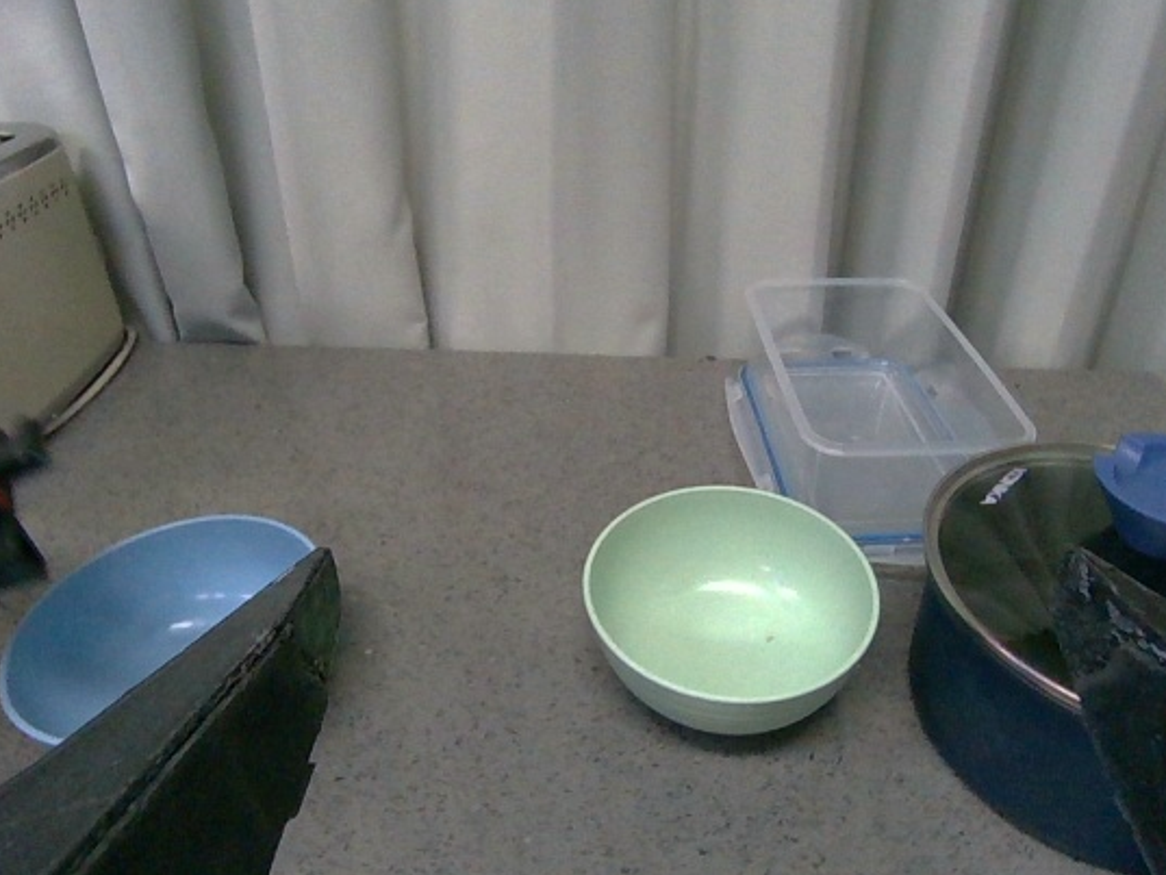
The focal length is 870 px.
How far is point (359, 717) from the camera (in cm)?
39.7
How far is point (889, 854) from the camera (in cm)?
34.1
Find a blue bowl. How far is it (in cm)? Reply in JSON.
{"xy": [161, 587], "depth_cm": 42.7}
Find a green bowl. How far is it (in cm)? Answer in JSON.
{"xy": [730, 602], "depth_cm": 44.2}
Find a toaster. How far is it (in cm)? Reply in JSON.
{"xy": [22, 333], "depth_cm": 56.2}
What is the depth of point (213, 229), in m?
0.64
